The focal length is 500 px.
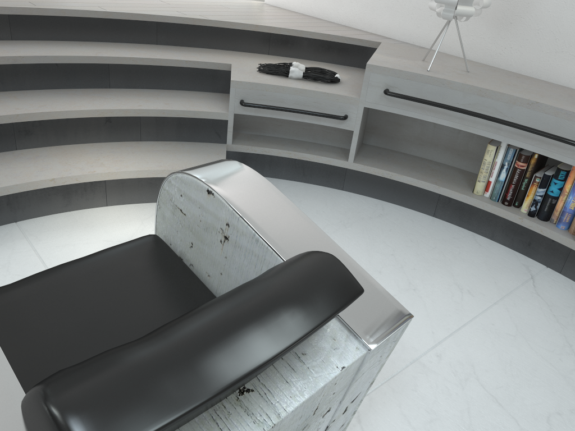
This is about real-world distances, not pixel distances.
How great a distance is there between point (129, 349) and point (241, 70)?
2246mm

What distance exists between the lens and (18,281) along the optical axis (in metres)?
1.12

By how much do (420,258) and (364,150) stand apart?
2.72 feet

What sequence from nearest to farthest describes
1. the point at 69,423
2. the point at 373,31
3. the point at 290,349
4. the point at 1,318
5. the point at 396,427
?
1. the point at 69,423
2. the point at 290,349
3. the point at 1,318
4. the point at 396,427
5. the point at 373,31

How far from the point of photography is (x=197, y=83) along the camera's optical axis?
2.84 m

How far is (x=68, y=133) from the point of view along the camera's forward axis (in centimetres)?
240

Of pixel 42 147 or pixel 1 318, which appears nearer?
pixel 1 318

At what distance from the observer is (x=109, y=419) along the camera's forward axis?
55cm

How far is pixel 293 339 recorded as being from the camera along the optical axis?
703 millimetres

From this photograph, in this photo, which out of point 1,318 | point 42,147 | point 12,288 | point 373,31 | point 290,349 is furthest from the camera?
point 373,31

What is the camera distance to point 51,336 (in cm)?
102

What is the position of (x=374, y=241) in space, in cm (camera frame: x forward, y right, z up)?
(230, 40, -19)

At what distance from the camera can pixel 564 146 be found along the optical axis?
2.10 meters

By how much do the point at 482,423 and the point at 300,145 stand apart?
1705 millimetres

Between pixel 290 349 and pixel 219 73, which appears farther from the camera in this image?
pixel 219 73

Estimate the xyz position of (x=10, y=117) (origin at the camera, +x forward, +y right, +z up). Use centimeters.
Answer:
(223, -124, 37)

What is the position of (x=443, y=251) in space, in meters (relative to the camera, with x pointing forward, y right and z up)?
(2.29, 0.72, -0.23)

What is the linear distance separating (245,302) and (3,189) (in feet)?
5.53

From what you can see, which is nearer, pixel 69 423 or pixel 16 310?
pixel 69 423

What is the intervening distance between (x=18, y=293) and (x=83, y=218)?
1145mm

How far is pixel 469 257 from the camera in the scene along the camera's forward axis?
2264 millimetres

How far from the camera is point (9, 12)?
2.64m

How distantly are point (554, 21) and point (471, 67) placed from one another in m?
0.43
